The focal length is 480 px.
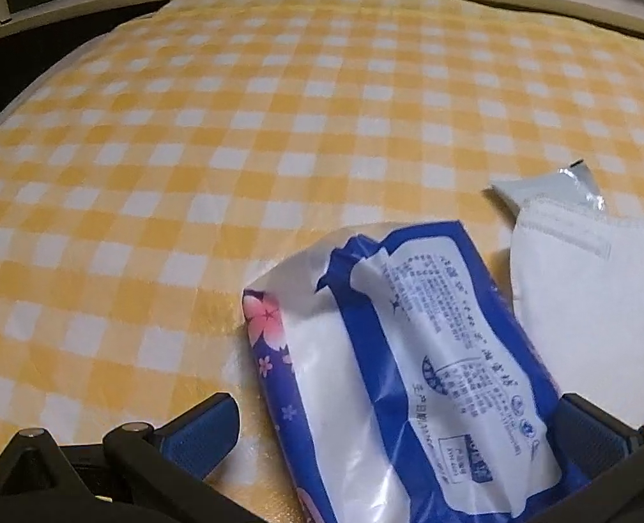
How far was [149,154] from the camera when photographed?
0.27 m

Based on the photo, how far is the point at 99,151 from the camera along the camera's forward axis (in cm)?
27.2

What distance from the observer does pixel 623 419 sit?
0.15 m

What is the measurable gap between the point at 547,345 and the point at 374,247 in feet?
0.26

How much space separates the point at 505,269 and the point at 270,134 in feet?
0.51

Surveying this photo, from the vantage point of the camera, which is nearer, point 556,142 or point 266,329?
point 266,329

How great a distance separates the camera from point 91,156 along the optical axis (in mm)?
269

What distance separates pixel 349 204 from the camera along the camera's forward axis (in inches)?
9.36

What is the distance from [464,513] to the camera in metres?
0.12

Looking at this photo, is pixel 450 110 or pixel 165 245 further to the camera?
pixel 450 110

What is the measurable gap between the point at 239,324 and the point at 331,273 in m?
0.05

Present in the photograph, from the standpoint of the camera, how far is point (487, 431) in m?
0.13

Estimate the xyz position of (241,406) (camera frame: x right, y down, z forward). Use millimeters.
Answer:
(-31, 54, 174)

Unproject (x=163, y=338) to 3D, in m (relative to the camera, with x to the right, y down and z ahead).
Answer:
(-0.068, 0.031, 0.192)

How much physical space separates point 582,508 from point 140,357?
0.567 ft

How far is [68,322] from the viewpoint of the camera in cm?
19.5

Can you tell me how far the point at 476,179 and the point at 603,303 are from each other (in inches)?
4.11

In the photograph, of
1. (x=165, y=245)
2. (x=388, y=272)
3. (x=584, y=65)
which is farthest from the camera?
(x=584, y=65)

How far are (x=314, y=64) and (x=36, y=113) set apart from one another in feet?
0.72

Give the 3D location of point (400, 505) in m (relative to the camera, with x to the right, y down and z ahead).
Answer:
(0.020, 0.069, 0.120)

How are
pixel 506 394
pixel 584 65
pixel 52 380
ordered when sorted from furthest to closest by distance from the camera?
pixel 584 65, pixel 52 380, pixel 506 394

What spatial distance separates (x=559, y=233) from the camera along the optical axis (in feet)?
0.62
